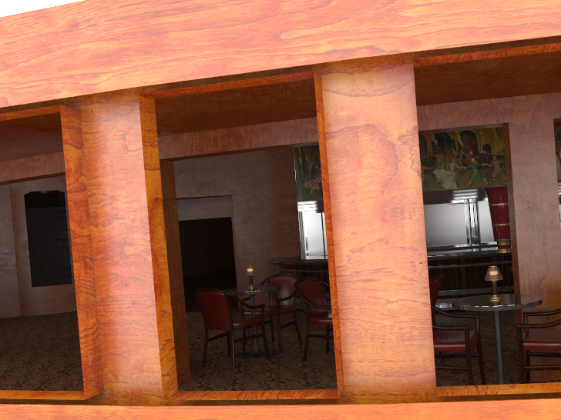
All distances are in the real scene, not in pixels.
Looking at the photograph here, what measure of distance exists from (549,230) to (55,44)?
3.85 metres

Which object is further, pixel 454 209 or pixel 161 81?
pixel 454 209

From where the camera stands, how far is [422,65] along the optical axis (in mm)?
3018

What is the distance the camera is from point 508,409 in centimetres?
275

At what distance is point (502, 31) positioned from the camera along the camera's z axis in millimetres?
2764

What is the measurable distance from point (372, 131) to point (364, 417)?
126 cm

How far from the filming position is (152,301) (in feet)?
11.1

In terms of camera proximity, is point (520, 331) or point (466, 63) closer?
point (466, 63)

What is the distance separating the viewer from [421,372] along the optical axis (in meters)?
3.03

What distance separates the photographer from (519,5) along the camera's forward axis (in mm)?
2752

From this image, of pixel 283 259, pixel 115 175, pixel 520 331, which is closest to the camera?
pixel 115 175

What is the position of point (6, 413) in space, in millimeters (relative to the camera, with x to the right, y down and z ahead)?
(-1367, 1018, 3428)

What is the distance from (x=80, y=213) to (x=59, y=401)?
39.6 inches

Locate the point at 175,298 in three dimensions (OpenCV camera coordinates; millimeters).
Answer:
(-966, 812, 6297)

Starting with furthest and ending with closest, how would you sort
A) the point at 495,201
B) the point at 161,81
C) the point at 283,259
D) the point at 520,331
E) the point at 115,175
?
the point at 283,259, the point at 495,201, the point at 520,331, the point at 115,175, the point at 161,81

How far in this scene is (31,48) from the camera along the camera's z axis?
334 cm

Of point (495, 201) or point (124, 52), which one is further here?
point (495, 201)

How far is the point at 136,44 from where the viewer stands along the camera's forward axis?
124 inches

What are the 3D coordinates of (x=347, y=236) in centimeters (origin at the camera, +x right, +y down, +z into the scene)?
(31, 12, 311)

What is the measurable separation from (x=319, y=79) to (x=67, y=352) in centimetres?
648

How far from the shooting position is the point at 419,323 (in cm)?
304

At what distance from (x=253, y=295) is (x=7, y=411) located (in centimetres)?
402

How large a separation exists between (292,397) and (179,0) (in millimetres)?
1847
